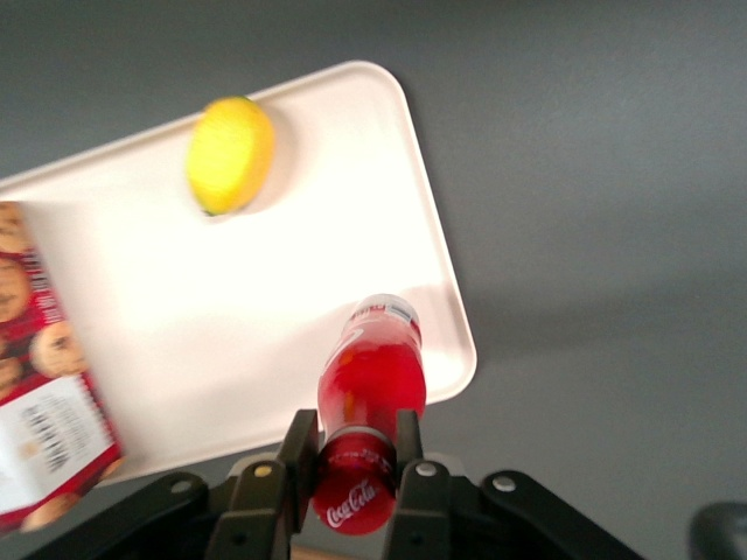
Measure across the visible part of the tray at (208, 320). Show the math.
Real size ≈ 30.3 cm
Opposite edges: (80, 338), (436, 216)
Size in pixels = √((436 − 80)² + (338 − 216)²) = 376 px
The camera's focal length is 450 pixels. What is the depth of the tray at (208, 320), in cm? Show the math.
Depth = focal length × real size / size in pixels = 450 × 30.3 / 376 = 36.3 cm
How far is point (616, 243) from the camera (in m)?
0.332
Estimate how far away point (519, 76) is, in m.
0.315
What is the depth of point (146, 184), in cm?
34.1
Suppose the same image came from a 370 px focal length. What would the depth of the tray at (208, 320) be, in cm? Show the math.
Depth = focal length × real size / size in pixels = 370 × 30.3 / 376 = 29.8 cm
